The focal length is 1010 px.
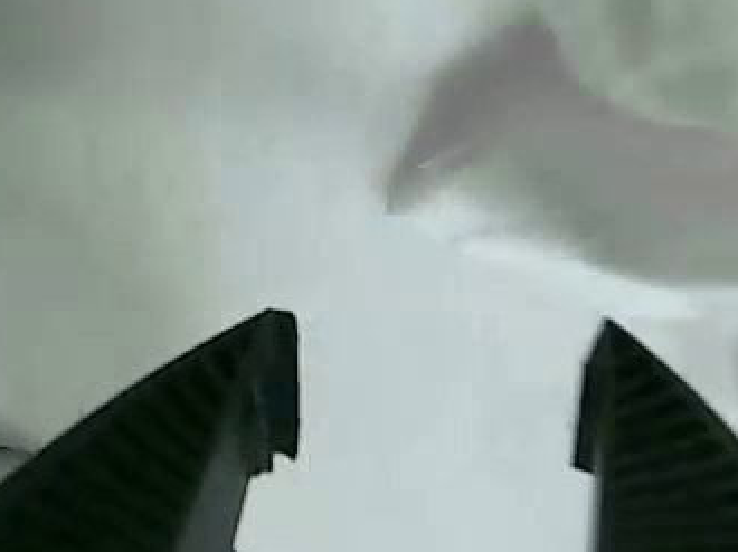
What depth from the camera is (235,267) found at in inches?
7.06

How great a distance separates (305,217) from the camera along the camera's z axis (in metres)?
0.17

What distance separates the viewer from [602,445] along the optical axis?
0.349 ft

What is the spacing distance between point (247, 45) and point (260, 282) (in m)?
0.05

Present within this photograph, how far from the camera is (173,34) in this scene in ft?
0.49

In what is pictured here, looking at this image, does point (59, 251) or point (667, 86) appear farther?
point (59, 251)

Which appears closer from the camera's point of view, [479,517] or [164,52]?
[164,52]

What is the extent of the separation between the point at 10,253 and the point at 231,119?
0.178 ft

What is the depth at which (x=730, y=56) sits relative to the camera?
14.3cm

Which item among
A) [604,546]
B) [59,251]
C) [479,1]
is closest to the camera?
[604,546]

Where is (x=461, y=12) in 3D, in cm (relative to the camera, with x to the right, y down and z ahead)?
(1.3, -3.8, 14.3)

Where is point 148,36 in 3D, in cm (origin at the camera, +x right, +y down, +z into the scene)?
(-3.4, -3.7, 15.2)

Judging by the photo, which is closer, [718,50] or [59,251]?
[718,50]

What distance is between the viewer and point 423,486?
0.696ft

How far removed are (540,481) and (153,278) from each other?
0.286 ft

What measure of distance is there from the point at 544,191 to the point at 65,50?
7.9 centimetres

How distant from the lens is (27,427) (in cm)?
21.6

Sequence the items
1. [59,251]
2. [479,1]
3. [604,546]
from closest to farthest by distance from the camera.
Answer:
[604,546] → [479,1] → [59,251]

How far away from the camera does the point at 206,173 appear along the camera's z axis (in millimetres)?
167

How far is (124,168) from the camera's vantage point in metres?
0.17

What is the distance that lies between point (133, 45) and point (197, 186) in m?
0.03

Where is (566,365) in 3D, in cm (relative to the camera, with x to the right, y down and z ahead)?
(3.6, 1.6, 18.6)
